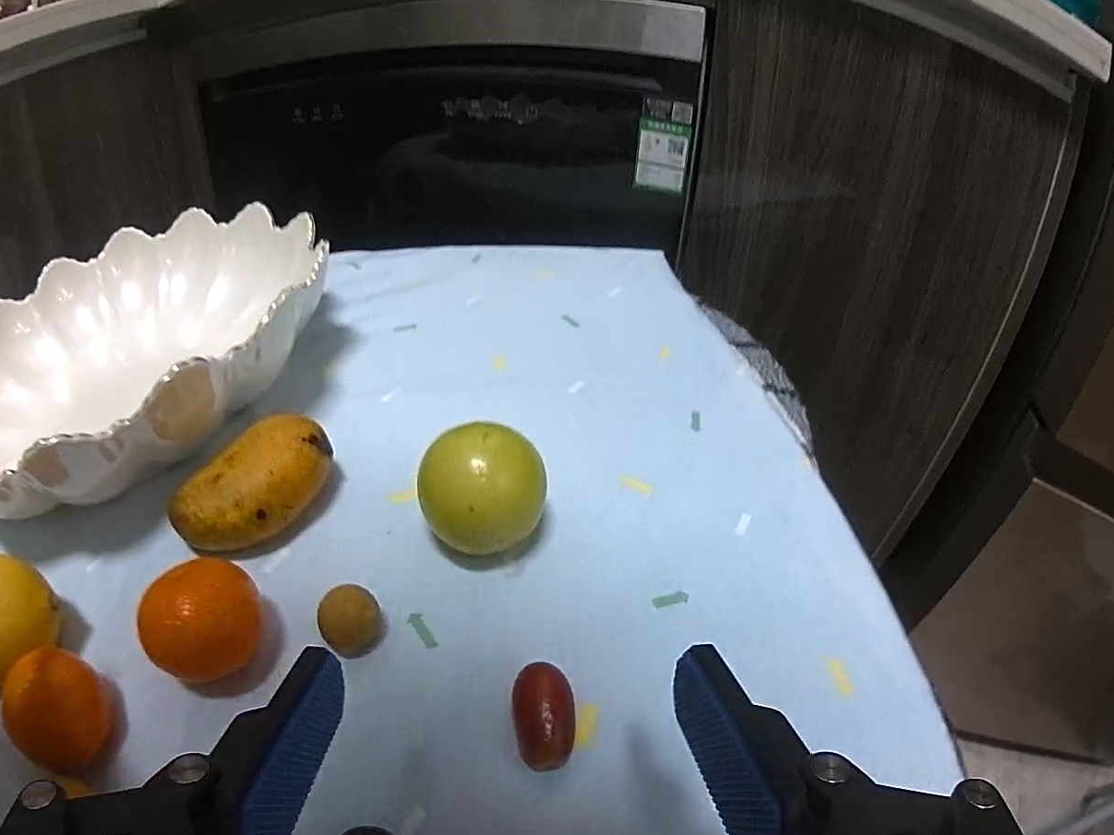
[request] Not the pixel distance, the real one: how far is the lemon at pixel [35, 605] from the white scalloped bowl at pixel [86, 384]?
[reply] Approximately 21.4 centimeters.
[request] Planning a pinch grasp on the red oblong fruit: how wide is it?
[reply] Approximately 1.8 centimeters.
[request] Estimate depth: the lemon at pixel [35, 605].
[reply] Approximately 15.9 centimeters.
